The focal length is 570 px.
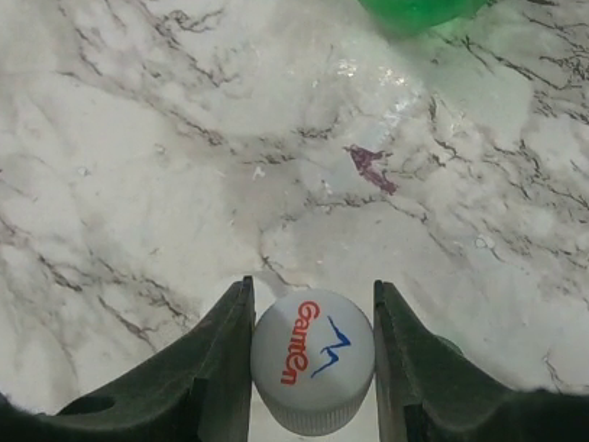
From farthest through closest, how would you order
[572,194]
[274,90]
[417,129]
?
[274,90] → [417,129] → [572,194]

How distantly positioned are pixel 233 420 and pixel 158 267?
174 millimetres

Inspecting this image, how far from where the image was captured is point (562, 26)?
214 mm

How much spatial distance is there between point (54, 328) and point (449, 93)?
0.218 m

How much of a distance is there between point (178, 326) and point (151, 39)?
5.39 inches

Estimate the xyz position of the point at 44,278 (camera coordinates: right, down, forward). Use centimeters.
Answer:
(-12.4, 2.9, 29.3)

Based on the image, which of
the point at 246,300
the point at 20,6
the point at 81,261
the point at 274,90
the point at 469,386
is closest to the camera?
the point at 469,386

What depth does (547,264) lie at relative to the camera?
211 millimetres

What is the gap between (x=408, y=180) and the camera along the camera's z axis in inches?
9.12

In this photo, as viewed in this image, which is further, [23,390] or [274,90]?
[23,390]

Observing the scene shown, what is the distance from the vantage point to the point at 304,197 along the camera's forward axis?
247 mm

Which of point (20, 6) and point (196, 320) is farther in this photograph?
point (20, 6)

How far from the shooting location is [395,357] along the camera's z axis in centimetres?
9.3

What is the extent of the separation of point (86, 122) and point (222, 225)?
0.091 m

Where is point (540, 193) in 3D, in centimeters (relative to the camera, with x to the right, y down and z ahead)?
(9.6, -1.1, 21.3)

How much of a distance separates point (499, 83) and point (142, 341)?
0.195 meters

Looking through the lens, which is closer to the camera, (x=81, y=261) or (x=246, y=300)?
(x=246, y=300)

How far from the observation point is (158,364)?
96 millimetres

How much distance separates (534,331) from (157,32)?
0.711 feet

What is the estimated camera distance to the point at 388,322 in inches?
4.35

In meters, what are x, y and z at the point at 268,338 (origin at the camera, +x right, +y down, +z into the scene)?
(-0.006, 0.027, 0.133)

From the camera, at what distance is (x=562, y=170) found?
0.211 metres

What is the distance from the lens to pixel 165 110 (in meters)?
0.274
